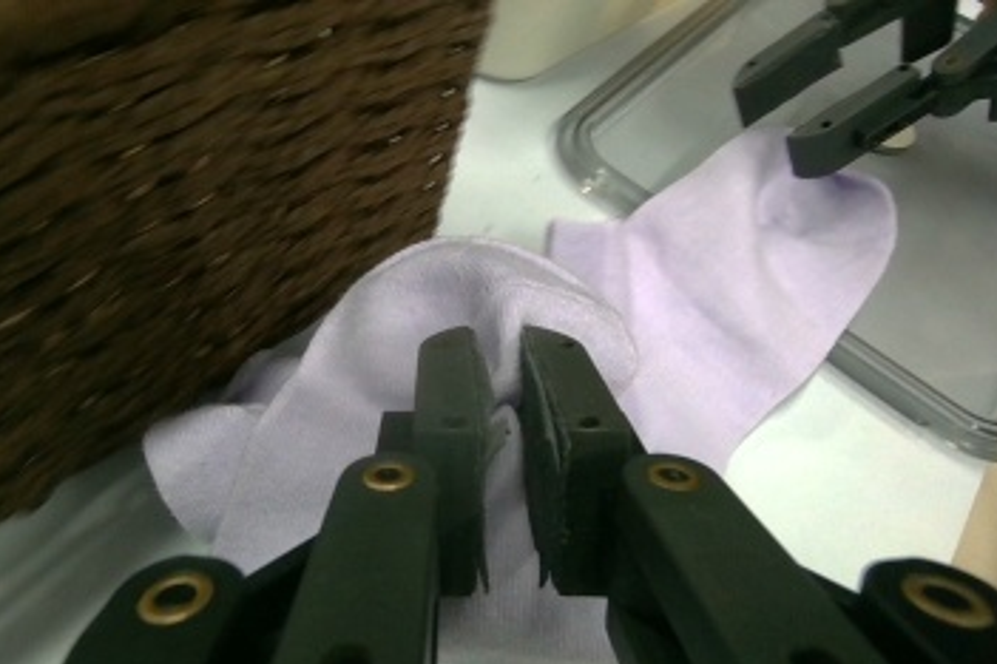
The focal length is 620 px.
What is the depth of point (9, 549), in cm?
14.1
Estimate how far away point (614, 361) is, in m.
0.107
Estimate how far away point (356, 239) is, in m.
0.171
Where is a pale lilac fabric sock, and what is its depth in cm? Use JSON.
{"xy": [737, 270], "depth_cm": 20.8}
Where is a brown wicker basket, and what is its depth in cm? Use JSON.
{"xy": [134, 171], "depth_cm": 10.0}
